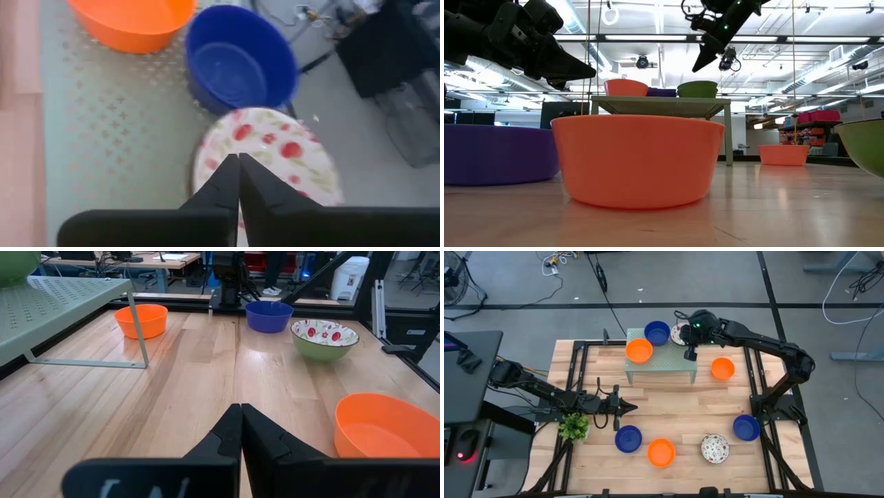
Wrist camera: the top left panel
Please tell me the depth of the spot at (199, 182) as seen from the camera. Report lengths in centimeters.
Maybe 13.7 cm.
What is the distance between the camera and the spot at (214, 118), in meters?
Maybe 0.236 m.
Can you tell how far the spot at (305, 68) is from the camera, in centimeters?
187.9 cm, roughly.
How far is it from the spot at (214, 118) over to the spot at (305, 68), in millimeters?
Looks like 1864 mm.
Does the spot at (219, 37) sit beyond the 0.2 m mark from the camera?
yep
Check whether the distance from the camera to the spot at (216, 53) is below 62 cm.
yep
